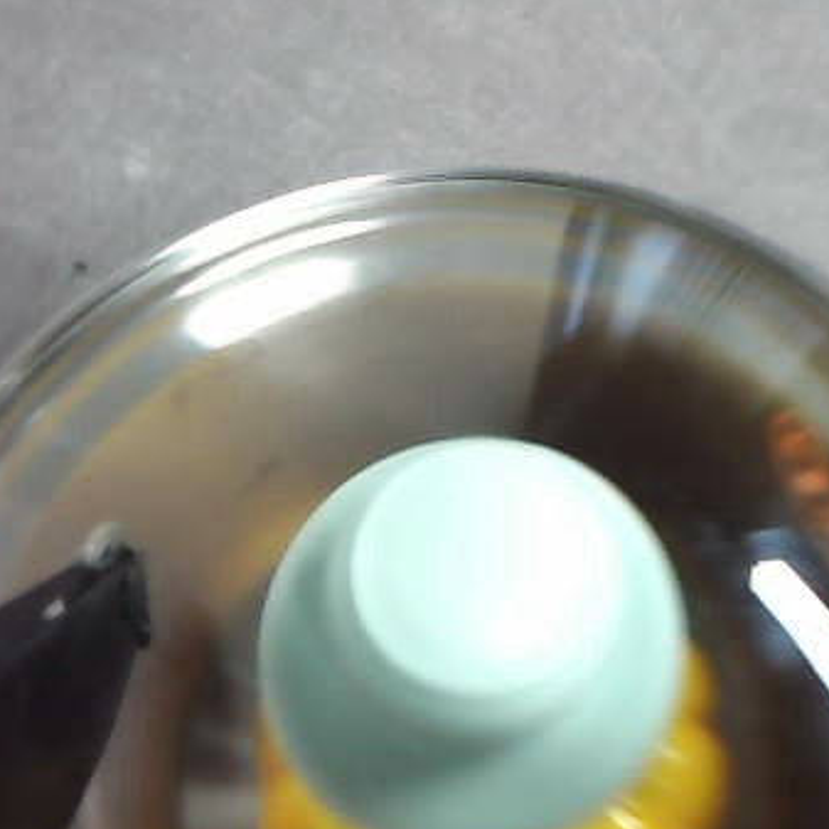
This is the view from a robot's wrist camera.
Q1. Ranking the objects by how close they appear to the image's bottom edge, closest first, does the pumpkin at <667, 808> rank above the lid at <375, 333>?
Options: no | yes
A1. yes

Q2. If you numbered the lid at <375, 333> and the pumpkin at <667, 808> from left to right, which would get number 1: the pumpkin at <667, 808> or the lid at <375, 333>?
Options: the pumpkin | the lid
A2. the lid

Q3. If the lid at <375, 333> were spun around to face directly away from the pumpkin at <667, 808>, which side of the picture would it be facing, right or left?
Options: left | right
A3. left

